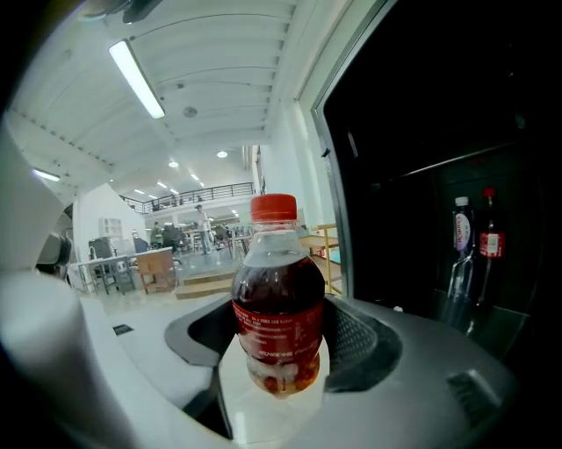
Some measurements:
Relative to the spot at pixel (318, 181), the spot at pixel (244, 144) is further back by 0.99 meters.
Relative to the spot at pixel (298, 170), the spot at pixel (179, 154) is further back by 0.62 meters.
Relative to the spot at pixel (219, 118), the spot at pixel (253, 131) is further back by 0.55 meters.
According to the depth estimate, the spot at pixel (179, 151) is 2.09 meters from the camera.
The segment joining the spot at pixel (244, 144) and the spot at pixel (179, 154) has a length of 1.38 meters.
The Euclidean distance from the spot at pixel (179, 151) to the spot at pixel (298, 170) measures 2.51 meters.
